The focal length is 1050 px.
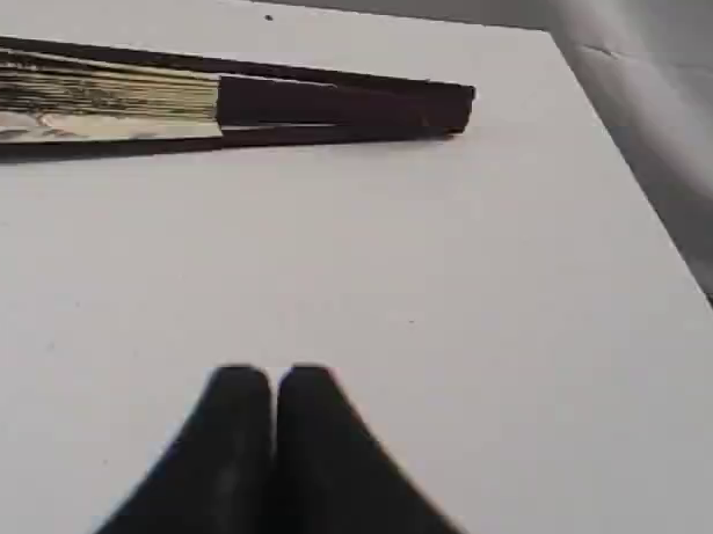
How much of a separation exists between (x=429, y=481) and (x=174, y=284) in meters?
0.13

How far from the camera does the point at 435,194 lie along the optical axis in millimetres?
514

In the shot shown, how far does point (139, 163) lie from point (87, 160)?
2.4 centimetres

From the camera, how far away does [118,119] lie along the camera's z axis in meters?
0.50

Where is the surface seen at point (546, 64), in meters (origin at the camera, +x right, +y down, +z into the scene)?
(0.117, -0.126, 0.656)

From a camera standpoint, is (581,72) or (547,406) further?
(581,72)

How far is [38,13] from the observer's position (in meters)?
0.60

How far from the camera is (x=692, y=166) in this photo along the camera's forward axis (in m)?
1.58

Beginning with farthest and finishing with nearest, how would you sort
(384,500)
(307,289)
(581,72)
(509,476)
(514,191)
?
(581,72) > (514,191) > (307,289) > (509,476) > (384,500)

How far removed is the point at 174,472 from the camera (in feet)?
0.30

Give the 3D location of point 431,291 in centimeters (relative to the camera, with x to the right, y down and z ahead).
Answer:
(3.2, 1.0, 45.1)

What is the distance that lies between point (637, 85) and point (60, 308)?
1.22 metres

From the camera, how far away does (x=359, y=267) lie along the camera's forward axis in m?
0.46

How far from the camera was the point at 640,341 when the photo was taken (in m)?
0.45

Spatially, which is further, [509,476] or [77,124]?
[77,124]

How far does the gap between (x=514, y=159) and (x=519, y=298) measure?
11.9 cm

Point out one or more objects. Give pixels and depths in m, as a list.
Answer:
- fan [118, 95]: 0.513 m

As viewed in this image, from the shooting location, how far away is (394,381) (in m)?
0.40
